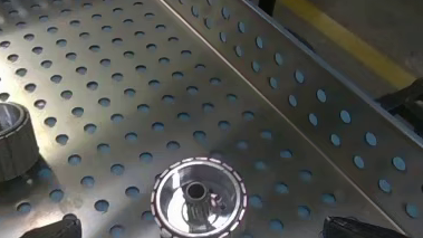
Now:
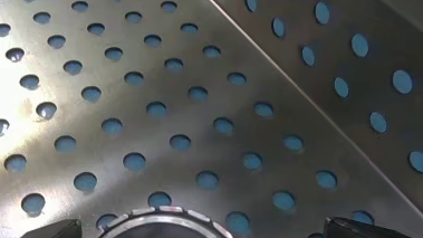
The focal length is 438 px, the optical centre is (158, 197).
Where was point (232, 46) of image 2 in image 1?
[228, 77]
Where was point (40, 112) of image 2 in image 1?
[113, 122]
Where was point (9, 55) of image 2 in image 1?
[87, 88]
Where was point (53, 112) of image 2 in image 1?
[120, 121]
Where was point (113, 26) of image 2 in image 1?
[151, 67]
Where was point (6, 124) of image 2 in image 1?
[93, 129]
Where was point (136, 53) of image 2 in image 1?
[167, 84]
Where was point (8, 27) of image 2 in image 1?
[82, 70]
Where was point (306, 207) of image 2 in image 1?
[276, 169]
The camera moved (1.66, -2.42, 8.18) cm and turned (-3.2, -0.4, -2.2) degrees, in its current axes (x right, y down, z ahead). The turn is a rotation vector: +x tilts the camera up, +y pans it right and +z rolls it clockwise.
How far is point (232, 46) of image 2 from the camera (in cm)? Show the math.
In image 1: (228, 77)
Lens distortion: small
Without the rotation = (228, 77) rotated by (3.2, 0.4, 2.2) degrees = (237, 53)
Shift in y = 53 - 46 = 7 px, too small to triangulate
Depth ≈ 14.9 cm
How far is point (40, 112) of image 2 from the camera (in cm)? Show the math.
In image 1: (113, 122)
Lens distortion: small
Without the rotation = (113, 122) rotated by (3.2, 0.4, 2.2) degrees = (119, 95)
Shift in x = 119 - 40 = 79 px
Pixels from centre = 119 - 158 = -39 px
Depth = (focal length * move right - pixels from centre * move ahead) / shift = (438 * 1.66 - (-39) * 8.18) / 79 = (727.08 - (-319.02)) / 79 = 1046.1 / 79 = 13.2 cm
